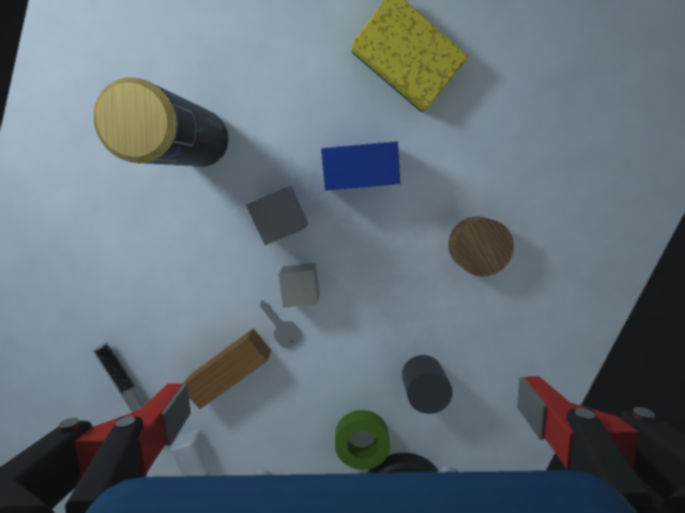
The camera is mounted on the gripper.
I want to know how far the key located at 283,328 is from the camera. Reply in plain English.

Its depth is about 43.0 cm.

Which of these is closer to the viewer: the cube located at 299,285 or the can located at 157,126? Reply in plain English.

The can is nearer the lens.

What depth does the camera see the block located at 361,166 at? Reply in plain English.

Roughly 35.6 cm.

